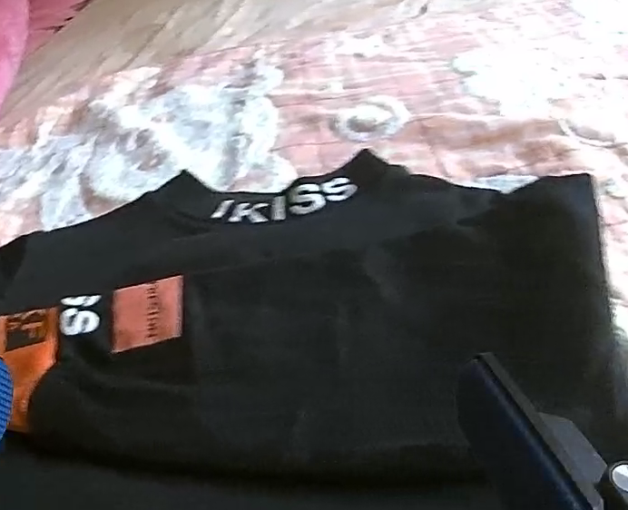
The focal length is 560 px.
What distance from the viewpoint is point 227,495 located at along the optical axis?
8.57 inches

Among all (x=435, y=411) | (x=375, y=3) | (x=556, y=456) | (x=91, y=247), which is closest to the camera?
(x=556, y=456)

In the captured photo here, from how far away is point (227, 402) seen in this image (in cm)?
25.4

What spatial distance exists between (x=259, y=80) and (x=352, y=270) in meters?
0.306

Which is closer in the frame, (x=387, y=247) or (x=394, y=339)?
(x=394, y=339)

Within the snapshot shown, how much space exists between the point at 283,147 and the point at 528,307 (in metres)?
0.246

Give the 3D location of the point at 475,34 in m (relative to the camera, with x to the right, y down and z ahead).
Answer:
(0.176, -0.225, 0.538)

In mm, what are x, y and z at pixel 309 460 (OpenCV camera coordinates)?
(0, 86, 223)

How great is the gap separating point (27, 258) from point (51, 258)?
21 millimetres

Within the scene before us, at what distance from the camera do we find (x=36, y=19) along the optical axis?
0.945m

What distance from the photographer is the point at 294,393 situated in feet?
0.830

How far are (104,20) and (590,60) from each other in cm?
87.7

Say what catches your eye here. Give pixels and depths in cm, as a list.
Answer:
- bed (557, 45): 47.8 cm
- black shirt (329, 336): 27.4 cm

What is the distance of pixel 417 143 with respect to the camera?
1.308 ft

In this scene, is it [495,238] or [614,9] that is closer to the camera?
[495,238]

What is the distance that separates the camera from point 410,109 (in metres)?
0.436

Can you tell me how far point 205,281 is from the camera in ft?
1.030

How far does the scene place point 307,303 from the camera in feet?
0.956
